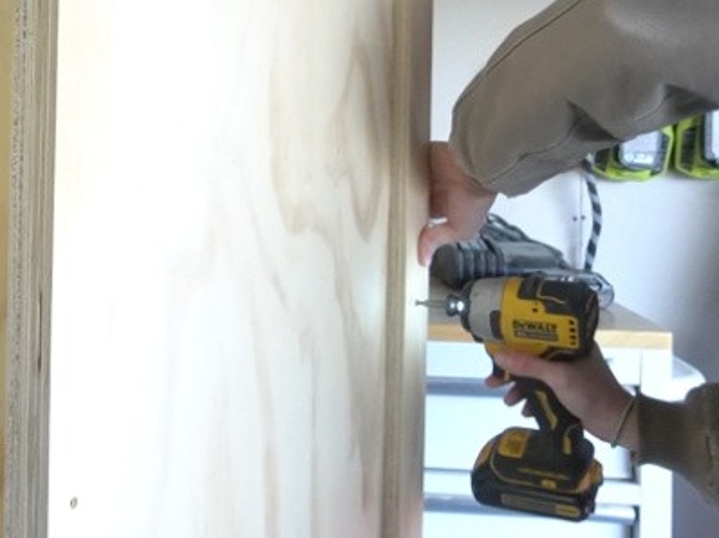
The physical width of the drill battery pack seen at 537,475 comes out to 7 cm.
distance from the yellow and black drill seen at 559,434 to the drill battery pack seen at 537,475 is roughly 4 cm
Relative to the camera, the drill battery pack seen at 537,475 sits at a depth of 97 cm.
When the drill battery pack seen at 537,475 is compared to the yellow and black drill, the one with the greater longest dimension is the yellow and black drill.
